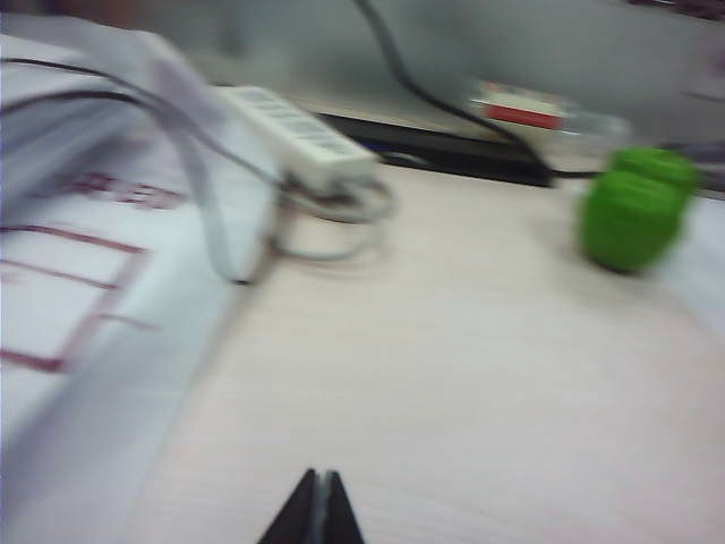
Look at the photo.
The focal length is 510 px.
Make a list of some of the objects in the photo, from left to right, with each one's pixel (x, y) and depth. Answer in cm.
black cable: [216, 244]; 32.2 cm
white power strip: [315, 154]; 41.0 cm
clear plastic bottle: [554, 125]; 58.8 cm

